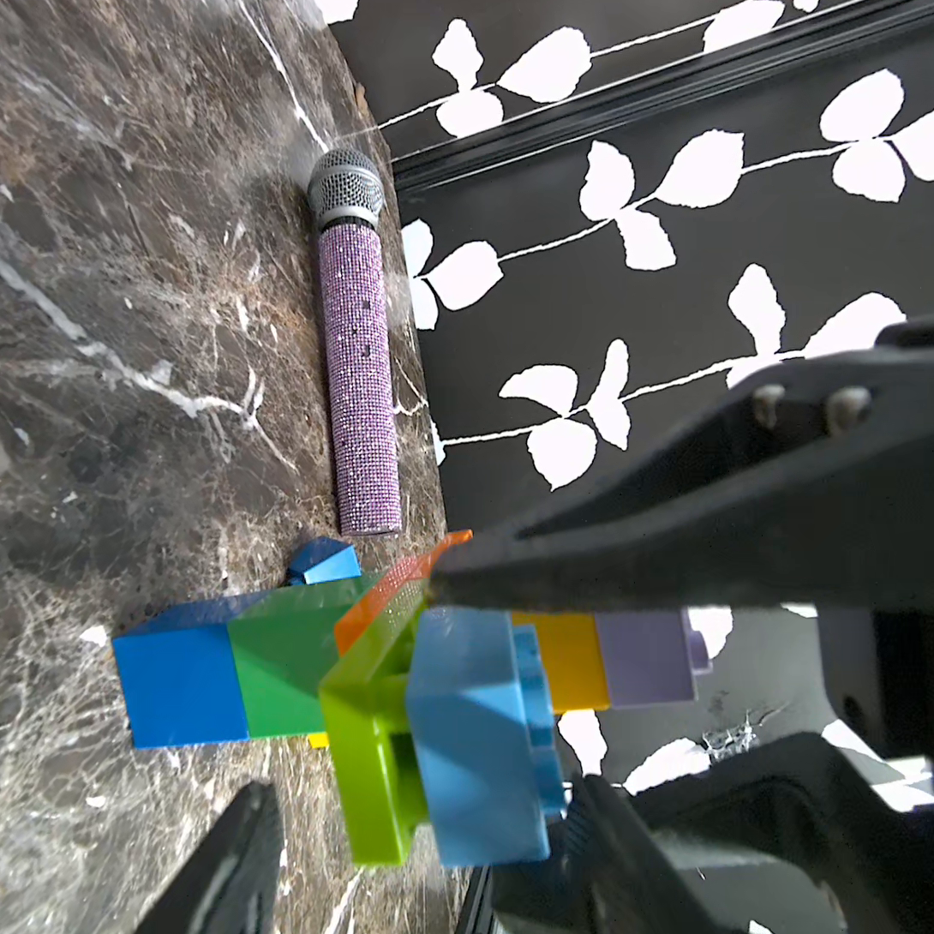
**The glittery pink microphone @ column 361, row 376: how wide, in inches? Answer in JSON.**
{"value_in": 1.6}

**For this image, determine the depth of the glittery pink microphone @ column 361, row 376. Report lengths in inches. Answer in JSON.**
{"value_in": 13.6}

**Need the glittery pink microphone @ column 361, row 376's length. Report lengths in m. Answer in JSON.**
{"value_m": 0.231}

